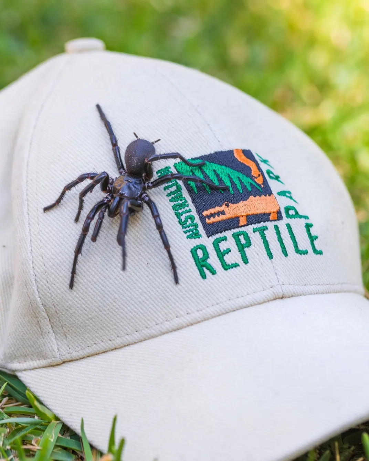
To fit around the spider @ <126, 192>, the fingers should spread 0.078 m.
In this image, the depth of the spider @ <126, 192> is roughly 0.343 m.
